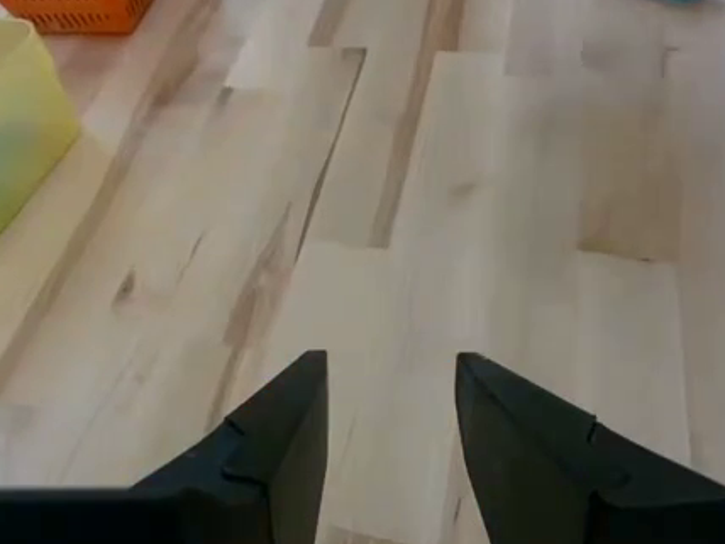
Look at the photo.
depth reading for the surface at (22, 358): 259 millimeters
the surface at (88, 321) depth: 268 millimeters
the surface at (222, 353) depth from viewpoint: 251 millimeters
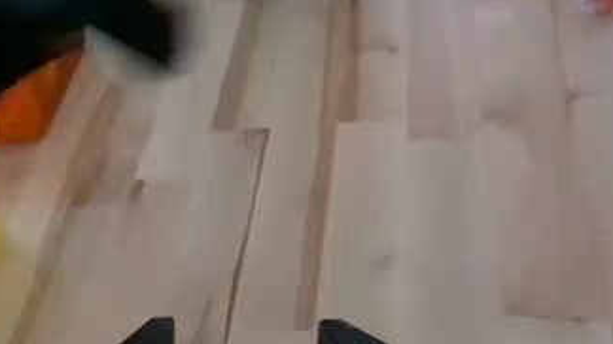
depth reading for the surface at (57, 216): 392 millimeters
the surface at (385, 242) depth: 341 millimeters
the surface at (577, 116) depth from viewpoint: 388 millimeters
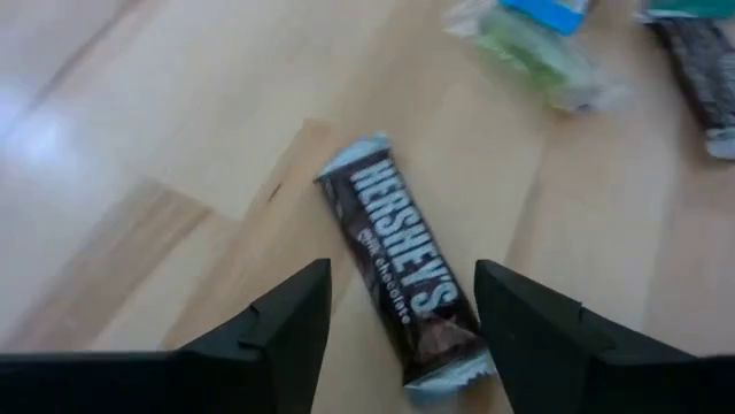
depth reading for the surface at (12, 159): 135 millimeters
the surface at (210, 243) depth: 125 millimeters
the surface at (651, 109) depth from viewpoint: 149 millimeters
